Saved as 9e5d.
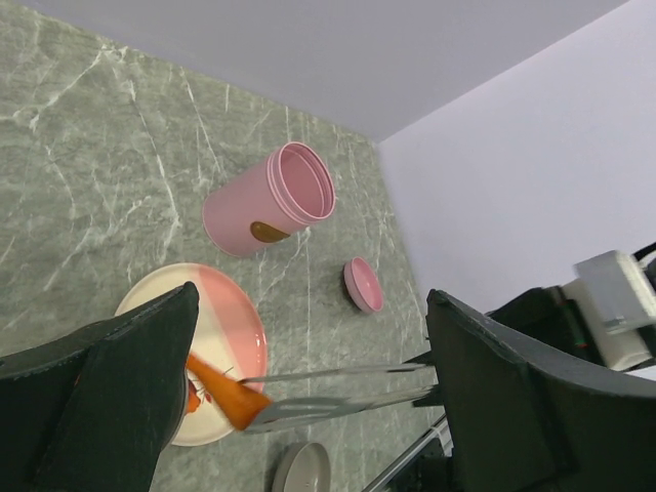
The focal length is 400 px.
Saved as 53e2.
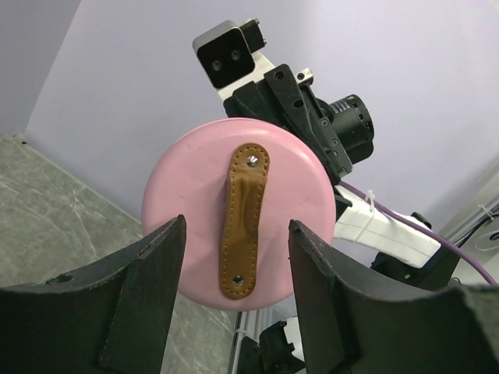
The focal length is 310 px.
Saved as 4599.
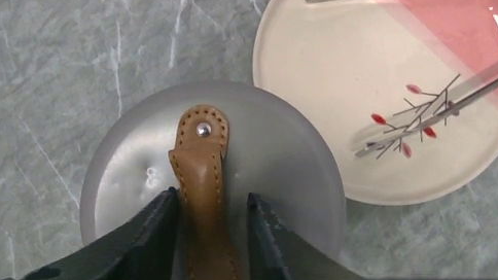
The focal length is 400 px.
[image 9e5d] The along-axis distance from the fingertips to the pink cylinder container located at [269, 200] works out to 11 inches.
